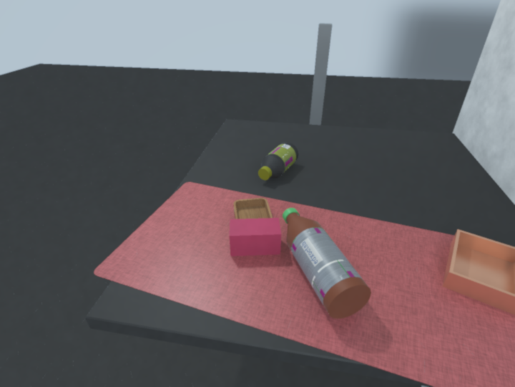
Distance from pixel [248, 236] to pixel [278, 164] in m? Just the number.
0.26

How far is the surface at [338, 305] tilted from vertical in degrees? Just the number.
0

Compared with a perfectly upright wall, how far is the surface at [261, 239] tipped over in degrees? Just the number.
1

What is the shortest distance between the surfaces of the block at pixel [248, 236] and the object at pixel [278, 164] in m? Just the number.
0.18

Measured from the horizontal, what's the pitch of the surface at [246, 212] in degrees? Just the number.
0

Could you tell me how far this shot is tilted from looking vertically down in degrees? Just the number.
56

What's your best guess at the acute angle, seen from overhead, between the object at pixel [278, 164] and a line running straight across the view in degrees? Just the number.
60

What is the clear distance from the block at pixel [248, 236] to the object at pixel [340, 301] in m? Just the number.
0.01

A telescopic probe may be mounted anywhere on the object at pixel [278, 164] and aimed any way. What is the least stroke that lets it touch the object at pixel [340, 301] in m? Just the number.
0.15

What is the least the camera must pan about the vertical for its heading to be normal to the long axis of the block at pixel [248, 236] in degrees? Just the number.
3

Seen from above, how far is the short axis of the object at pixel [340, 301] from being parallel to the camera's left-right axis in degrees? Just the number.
18

